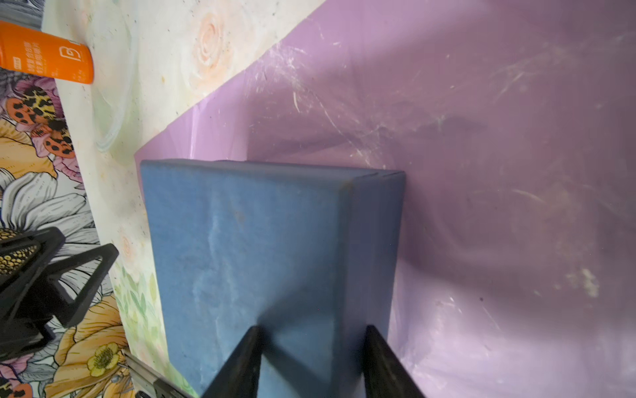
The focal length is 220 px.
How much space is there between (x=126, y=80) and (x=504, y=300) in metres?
0.423

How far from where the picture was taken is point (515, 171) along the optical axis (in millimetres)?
93

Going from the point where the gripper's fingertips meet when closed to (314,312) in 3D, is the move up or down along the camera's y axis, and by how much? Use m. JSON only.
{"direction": "up", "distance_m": 0.022}

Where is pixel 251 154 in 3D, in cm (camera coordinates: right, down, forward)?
(-4.9, -4.2, 17.8)

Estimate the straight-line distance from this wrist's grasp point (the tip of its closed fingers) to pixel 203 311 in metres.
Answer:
0.054

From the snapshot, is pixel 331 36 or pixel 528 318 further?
pixel 331 36

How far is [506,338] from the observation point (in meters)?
0.105

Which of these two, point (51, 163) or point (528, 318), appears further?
point (51, 163)

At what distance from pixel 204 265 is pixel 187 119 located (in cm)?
17.8

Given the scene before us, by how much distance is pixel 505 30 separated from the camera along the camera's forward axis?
0.288ft

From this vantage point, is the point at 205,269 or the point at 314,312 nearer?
the point at 314,312

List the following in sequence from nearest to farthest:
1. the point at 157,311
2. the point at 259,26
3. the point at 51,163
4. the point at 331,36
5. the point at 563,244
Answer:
the point at 563,244 → the point at 331,36 → the point at 259,26 → the point at 157,311 → the point at 51,163

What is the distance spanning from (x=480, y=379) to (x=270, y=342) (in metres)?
0.113

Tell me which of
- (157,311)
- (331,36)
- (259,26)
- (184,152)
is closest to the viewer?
(331,36)

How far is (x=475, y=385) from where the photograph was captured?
0.115 metres

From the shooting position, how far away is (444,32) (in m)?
0.098

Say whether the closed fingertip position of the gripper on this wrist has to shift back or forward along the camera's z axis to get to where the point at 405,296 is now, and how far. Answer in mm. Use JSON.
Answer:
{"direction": "forward", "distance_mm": 34}

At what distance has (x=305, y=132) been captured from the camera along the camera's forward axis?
0.147 m

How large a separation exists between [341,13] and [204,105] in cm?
14.0

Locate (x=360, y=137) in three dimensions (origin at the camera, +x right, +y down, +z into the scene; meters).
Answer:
(0.028, -0.039, 0.127)

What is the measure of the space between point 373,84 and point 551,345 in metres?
0.139

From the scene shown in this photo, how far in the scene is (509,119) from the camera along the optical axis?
9.1 cm

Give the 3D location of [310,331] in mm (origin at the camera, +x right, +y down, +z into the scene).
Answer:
(-1, 35, 69)

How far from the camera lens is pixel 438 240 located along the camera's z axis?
0.114 meters

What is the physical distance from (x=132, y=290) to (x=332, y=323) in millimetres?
522

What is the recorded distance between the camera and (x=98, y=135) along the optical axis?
1.263 feet

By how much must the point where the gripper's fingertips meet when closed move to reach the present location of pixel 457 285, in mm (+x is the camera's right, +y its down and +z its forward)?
(75, -15, 18)
